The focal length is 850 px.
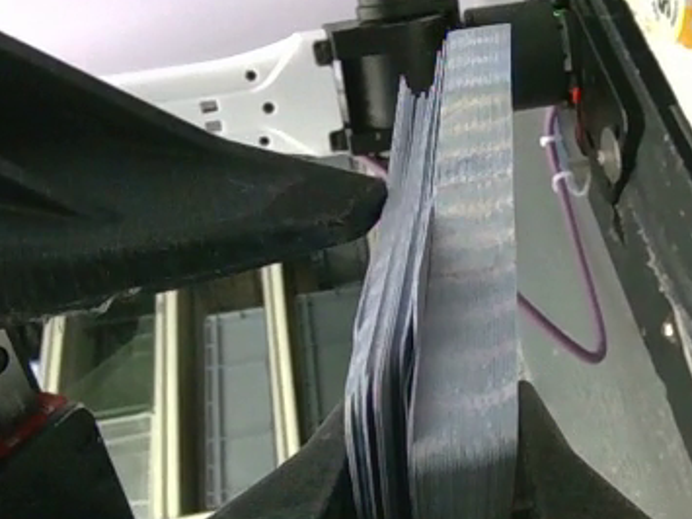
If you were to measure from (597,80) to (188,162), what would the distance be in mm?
361

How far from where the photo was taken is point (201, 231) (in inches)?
4.46

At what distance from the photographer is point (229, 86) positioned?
1.487 feet

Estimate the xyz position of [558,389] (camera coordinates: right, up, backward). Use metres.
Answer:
(0.189, -0.115, -0.729)

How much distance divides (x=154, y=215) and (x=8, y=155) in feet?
0.120

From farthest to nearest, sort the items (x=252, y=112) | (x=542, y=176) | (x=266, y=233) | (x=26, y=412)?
(x=542, y=176) → (x=252, y=112) → (x=26, y=412) → (x=266, y=233)

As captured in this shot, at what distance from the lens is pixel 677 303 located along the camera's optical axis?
1.301 feet

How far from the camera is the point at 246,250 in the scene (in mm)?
114

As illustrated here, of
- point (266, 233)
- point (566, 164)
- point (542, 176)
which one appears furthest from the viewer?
point (542, 176)

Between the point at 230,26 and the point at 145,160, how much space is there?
703mm

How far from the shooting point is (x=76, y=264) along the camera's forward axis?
110 mm

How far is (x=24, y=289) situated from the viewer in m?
0.110

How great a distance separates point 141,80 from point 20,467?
12.22 inches

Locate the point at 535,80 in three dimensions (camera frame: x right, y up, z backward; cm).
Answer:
(11.0, 10.3, -48.1)

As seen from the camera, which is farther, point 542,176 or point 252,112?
point 542,176

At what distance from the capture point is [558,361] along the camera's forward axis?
27.76 inches

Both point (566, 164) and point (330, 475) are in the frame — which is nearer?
point (330, 475)

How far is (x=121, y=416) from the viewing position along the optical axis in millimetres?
2451

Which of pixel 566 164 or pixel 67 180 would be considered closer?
pixel 67 180

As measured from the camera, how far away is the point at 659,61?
14.64 inches

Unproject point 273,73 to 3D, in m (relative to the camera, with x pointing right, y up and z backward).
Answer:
(-0.035, 0.096, -0.453)

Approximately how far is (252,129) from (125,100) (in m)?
0.327
